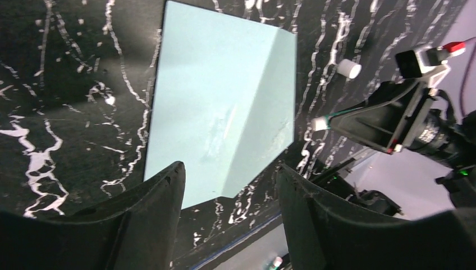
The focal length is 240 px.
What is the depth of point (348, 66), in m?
0.318
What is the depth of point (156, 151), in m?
0.222
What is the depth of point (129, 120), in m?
0.190
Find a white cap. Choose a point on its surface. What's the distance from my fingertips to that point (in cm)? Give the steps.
Where the fingertips would meet: at (229, 166), depth ≈ 14.9 cm
White cap: at (349, 68), depth ≈ 31.7 cm
Ahead = object depth − fingertip depth = 31.7 − 14.9 = 16.8 cm
Right of the fingertips ≈ 15.4 cm
Down from the fingertips ≈ -10.7 cm
Total distance = √(ahead² + right² + down²) = √(16.8² + 15.4² + (-10.7)²) = 25.2 cm
